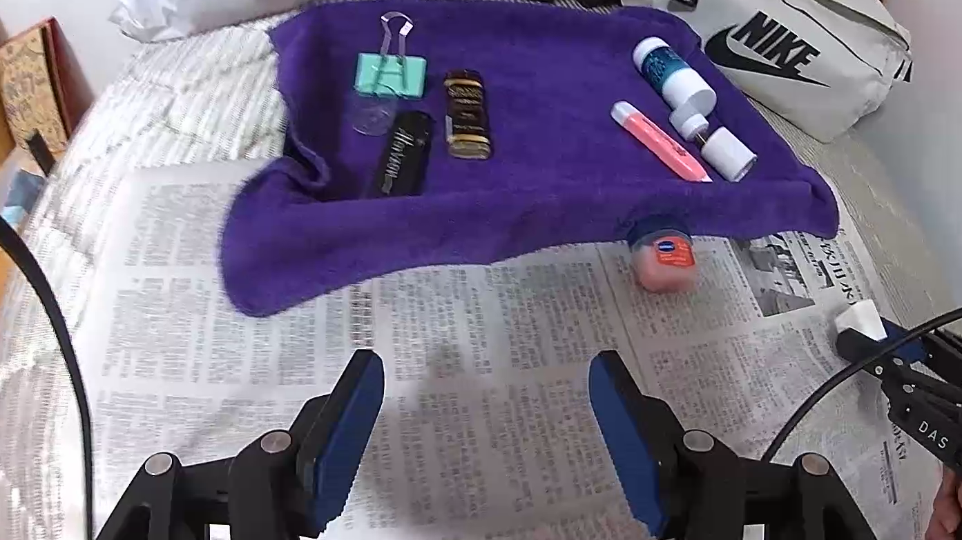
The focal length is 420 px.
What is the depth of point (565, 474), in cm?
14.5
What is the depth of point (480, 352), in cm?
17.3
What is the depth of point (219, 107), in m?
0.235
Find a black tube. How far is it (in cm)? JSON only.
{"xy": [405, 154], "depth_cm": 20.9}
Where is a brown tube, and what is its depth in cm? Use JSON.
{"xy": [469, 107], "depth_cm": 24.1}
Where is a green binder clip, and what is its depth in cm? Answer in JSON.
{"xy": [391, 75], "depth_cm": 24.6}
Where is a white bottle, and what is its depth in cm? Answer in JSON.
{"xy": [673, 75], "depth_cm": 28.4}
